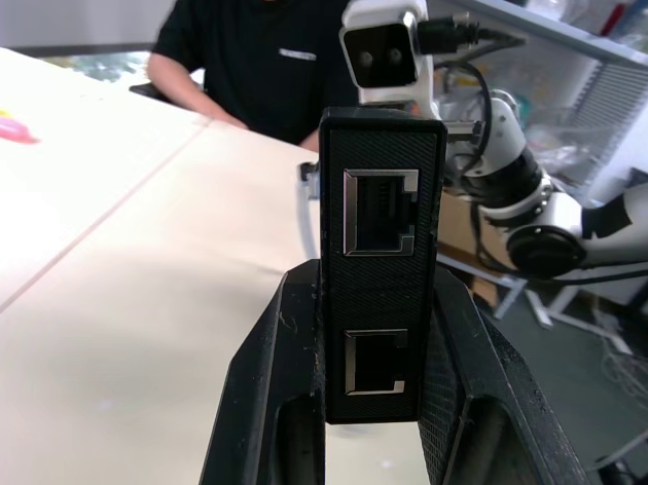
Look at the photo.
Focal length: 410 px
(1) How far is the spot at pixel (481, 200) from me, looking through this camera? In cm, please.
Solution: 34.0
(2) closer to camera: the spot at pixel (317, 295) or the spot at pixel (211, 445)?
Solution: spot at pixel (211, 445)
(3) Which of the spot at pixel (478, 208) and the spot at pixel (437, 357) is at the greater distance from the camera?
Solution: spot at pixel (478, 208)
